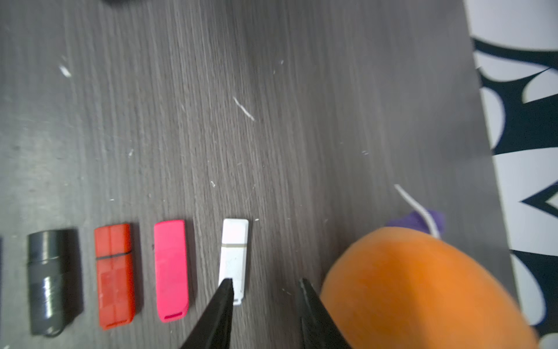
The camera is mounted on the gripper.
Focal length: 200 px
[INFO] depth reading for the spot at x=106, y=145 (centimetres): 12.8
[INFO] camera range to the spot at x=93, y=43 (centimetres): 13.1
[INFO] the spot at x=118, y=99 camera depth (centimetres): 13.2
[INFO] the spot at x=409, y=315 depth value (centimetres): 8.7
[INFO] the spot at x=118, y=99 distance from the spot at x=106, y=145 (centimetres): 3.0
[INFO] the spot at x=354, y=138 camera range (centimetres): 19.0
[INFO] the spot at x=315, y=269 observed depth (centimetres): 16.2
[INFO] measured depth of the spot at x=87, y=175 (centimetres): 12.3
